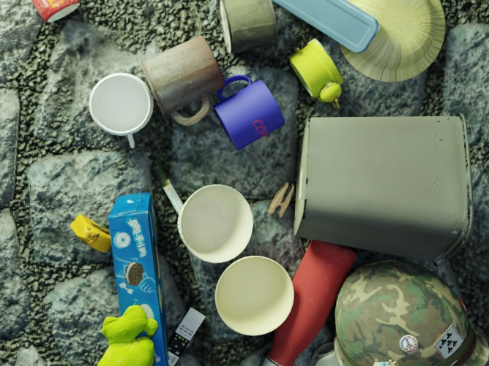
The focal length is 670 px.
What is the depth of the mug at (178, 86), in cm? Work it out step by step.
Edge pixels: (168, 49), (201, 120)
Actual size ≈ 11.8 cm
Size in the image = √((201 - 168)² + (120 - 49)²) = 78 px
Depth = focal length × actual size / size in the image = 670 × 11.8 / 78 = 101.4 cm
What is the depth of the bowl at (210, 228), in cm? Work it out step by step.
Edge pixels: (215, 184), (215, 263)
Actual size ≈ 12.0 cm
Size in the image = 263 - 184 = 79 px
Depth = focal length × actual size / size in the image = 670 × 12.0 / 79 = 101.8 cm
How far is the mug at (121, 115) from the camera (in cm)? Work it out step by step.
Edge pixels: (136, 76), (105, 131)
Actual size ≈ 9.6 cm
Size in the image = √((136 - 105)² + (131 - 76)²) = 63 px
Depth = focal length × actual size / size in the image = 670 × 9.6 / 63 = 102.1 cm
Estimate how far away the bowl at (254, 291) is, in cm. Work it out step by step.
Edge pixels: (254, 256), (254, 336)
Actual size ≈ 12.3 cm
Size in the image = 336 - 256 = 80 px
Depth = focal length × actual size / size in the image = 670 × 12.3 / 80 = 103.0 cm
